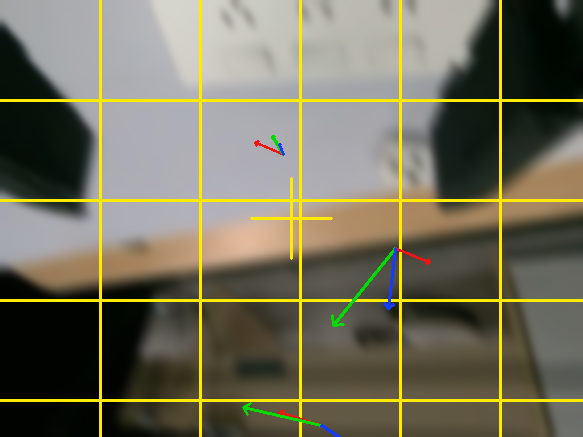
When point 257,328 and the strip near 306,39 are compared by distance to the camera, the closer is the strip near 306,39.
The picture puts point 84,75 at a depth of 298 millimetres.
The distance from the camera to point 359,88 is 276 millimetres.
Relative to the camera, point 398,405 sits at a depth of 1219 millimetres.
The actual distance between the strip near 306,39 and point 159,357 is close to 1704 millimetres.
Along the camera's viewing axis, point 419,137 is 301 millimetres out.
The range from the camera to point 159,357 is 1679 millimetres.
